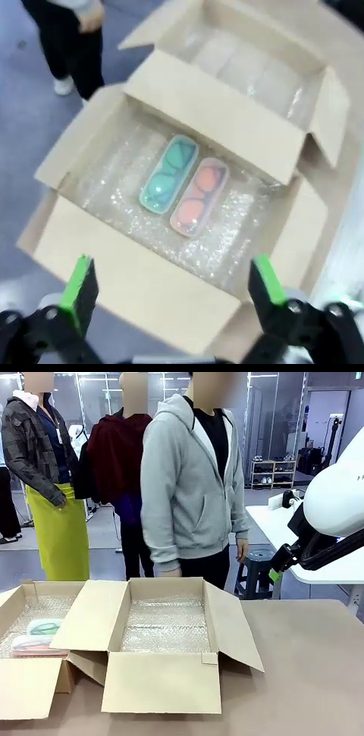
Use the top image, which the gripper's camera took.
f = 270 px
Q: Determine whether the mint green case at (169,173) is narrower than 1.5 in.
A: no
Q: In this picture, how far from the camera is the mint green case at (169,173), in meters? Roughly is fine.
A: The depth is 0.53 m.
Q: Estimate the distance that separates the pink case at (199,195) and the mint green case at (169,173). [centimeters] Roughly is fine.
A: Approximately 8 cm.
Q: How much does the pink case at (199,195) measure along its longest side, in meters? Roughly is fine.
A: around 0.17 m
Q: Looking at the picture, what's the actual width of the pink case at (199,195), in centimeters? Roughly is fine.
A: 6 cm, roughly.
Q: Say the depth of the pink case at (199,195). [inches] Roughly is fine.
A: Its depth is about 21 in.
